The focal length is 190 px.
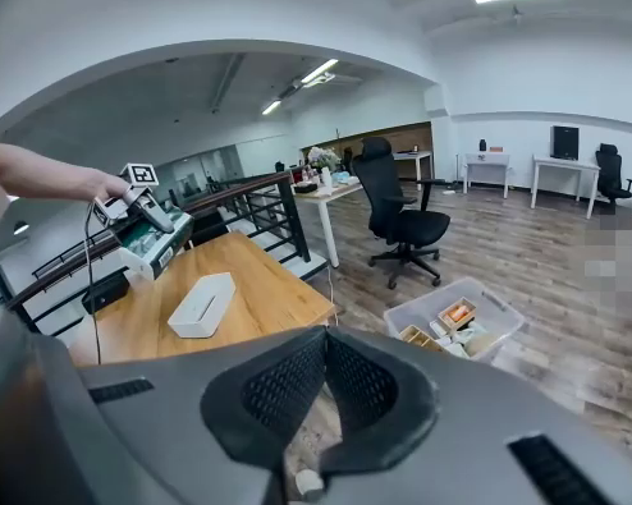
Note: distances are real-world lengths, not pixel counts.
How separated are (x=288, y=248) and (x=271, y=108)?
17.818 feet

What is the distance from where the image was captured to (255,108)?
18.249ft

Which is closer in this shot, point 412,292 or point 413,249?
point 412,292

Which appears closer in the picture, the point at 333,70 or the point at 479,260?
the point at 479,260

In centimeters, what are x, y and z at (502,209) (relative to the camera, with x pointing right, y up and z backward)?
(275.3, 58.8, -209.5)

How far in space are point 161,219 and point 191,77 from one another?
5.159 meters

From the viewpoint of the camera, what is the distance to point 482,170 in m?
2.811

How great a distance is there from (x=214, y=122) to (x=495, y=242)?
24.806 feet

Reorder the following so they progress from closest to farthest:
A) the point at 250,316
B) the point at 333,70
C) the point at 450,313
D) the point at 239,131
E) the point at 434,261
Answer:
1. the point at 250,316
2. the point at 450,313
3. the point at 434,261
4. the point at 333,70
5. the point at 239,131

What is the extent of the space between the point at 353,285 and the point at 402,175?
399.1 cm

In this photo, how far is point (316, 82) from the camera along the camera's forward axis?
350.8 cm

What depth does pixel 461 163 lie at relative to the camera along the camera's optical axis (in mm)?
3093

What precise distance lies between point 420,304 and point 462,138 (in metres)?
3.988

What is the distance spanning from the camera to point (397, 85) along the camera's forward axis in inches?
129.25

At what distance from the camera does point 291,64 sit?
339.3cm

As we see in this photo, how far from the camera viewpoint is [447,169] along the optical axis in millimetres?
3371

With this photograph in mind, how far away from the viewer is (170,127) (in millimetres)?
4430

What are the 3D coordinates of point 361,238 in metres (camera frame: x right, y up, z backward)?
(0.569, 0.174, -2.370)

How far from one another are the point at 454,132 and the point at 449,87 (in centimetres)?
92.7

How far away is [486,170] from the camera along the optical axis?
2.753 m

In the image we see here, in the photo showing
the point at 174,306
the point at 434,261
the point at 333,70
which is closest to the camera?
the point at 174,306

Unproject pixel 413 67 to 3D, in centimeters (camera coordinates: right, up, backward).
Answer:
(149.2, 286.0, -198.7)

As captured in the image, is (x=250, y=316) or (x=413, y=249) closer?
(x=250, y=316)
